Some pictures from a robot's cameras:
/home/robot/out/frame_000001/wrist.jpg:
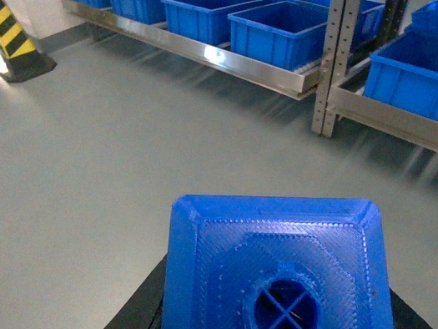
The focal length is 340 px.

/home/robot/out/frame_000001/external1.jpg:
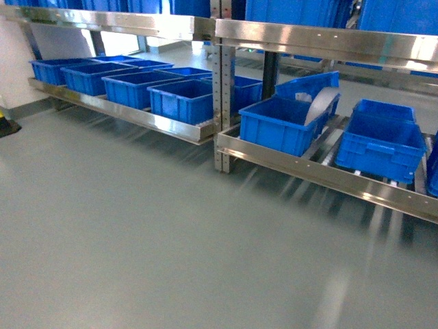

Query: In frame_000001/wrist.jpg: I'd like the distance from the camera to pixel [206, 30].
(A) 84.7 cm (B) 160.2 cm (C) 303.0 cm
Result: B
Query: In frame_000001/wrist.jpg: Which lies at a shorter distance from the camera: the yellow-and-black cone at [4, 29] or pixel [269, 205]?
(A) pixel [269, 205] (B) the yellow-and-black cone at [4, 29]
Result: A
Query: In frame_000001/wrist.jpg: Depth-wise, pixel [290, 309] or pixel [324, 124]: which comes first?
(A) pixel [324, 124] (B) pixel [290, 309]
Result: B
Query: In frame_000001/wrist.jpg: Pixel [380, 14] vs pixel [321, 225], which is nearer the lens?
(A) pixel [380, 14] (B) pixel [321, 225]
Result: B
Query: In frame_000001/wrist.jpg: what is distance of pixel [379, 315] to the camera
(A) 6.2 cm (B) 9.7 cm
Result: A
